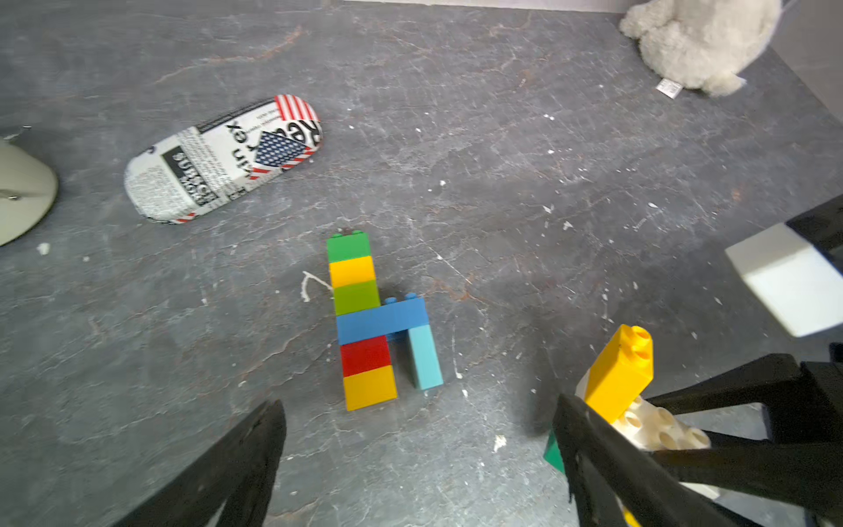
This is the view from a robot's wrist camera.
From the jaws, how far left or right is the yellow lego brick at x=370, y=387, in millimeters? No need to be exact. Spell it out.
Left by thirty-three millimetres
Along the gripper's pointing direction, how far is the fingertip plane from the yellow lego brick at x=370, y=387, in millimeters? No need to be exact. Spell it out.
Seventy-one millimetres
